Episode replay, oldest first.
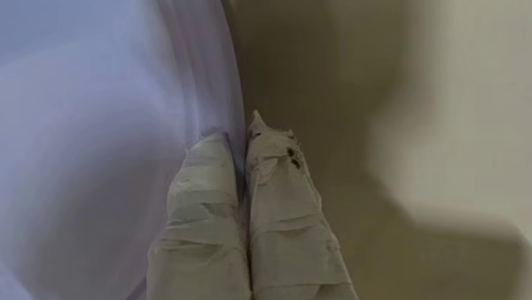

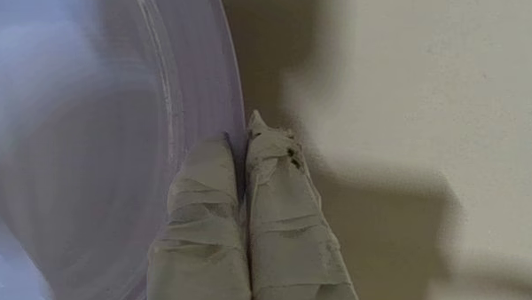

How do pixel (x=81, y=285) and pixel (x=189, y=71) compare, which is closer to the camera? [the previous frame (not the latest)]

Pixel (x=189, y=71).

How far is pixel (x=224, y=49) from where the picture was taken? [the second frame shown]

5.1 in.

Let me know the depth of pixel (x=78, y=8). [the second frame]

6.2 in.

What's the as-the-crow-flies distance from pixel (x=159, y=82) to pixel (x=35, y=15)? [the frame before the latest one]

1.7 in.

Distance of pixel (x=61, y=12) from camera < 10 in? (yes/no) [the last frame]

Yes.

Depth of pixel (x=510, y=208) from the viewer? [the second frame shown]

5.8 in.

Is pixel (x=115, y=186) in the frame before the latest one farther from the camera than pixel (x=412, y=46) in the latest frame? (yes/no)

Yes.

